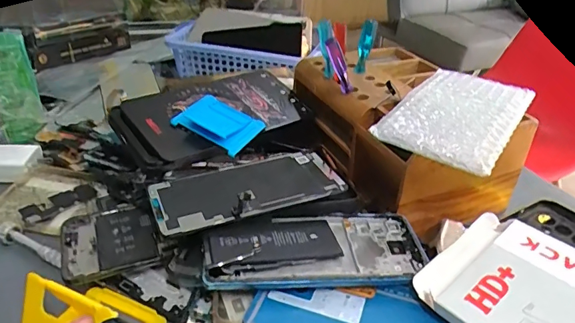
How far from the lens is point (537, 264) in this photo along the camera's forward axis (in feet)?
1.010

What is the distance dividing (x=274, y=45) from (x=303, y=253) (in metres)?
0.378

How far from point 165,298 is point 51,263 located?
10.7 cm

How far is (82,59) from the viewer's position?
26.78 inches

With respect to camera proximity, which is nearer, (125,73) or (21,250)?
(21,250)

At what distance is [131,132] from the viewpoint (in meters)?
0.466

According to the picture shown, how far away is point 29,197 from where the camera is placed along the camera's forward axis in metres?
0.456

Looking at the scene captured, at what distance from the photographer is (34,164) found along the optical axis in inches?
18.57

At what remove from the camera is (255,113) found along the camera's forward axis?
46.5 centimetres

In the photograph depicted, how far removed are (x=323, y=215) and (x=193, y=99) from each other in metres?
0.186

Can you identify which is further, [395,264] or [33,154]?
[33,154]

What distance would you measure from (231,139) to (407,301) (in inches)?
8.14

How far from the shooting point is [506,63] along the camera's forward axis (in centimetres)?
132.1

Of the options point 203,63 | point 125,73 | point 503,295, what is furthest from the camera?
point 203,63

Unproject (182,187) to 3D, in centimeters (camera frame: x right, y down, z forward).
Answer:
(-8.7, 2.2, 38.6)

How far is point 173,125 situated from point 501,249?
0.290 metres

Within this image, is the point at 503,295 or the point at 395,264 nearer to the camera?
the point at 503,295

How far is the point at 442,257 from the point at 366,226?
66 mm

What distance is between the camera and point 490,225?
0.348 meters

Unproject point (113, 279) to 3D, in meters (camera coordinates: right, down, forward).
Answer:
(-0.133, 0.090, 0.355)

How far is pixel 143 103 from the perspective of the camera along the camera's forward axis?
474 mm

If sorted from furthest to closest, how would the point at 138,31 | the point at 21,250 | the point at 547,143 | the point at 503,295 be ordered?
the point at 547,143 → the point at 138,31 → the point at 21,250 → the point at 503,295

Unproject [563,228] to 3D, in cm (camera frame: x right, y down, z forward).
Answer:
(22.2, 5.4, 37.3)
